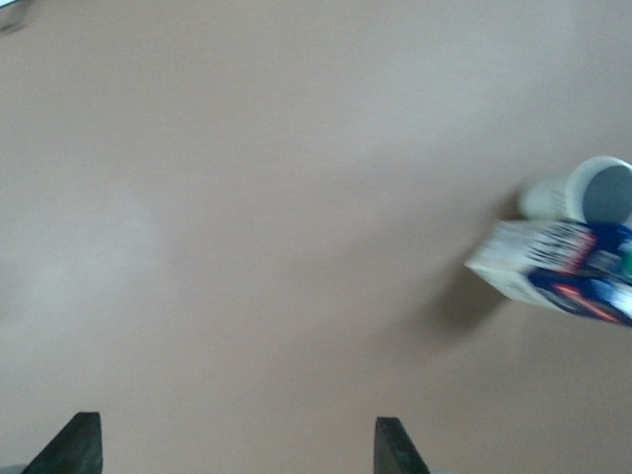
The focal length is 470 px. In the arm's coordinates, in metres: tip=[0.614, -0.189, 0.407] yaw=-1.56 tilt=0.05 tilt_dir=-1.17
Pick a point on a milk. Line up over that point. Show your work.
Milk: pixel (570, 275)
Spot straight below the gripper: (245, 295)
Offset right in the image: about 0.308 m
Offset up in the image: about 0.031 m
Image right, in the arm's axes = (cos(yaw), sin(yaw)) = (cos(-1.56), sin(-1.56)) = (0.011, -1.000)
Image up, in the arm's axes = (-sin(yaw), cos(yaw)) = (1.000, 0.011)
Move = offset right * image right + offset up * image up = 0.308 * (0.011, -1.000) + 0.031 * (1.000, 0.011) = (0.034, -0.308) m
Goal = tip + move = (0.614, -0.189) + (0.034, -0.308) = (0.648, -0.497) m
Length of the move = sqrt(0.034^2 + (-0.308)^2) = 0.310 m
Lined up before moving (within 0.02 m)? 0.310 >= 0.02, so no
